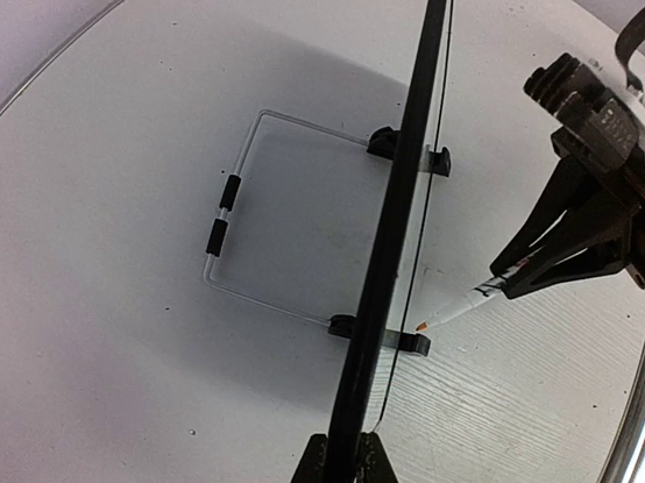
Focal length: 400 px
(1) In the left-right direction, how far is the marker from the fingers?
Solution: Compared with the fingertips, the marker sits off to the side by 7.9 centimeters to the right.
(2) Still short of the marker after the jaws advance 16 centimeters straight ahead?
Solution: no
